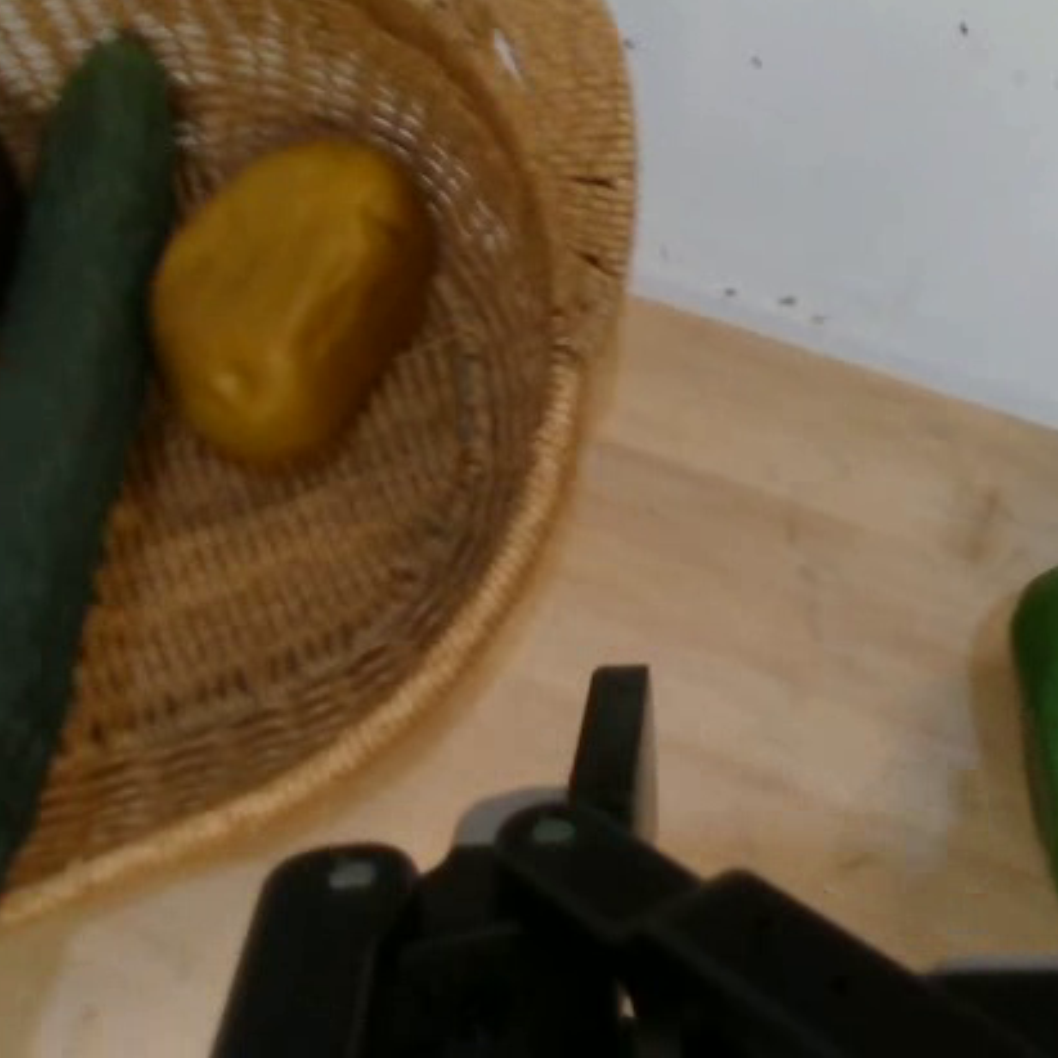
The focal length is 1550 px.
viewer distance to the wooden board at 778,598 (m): 0.427
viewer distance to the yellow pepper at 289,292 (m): 0.405
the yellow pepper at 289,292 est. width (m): 0.065
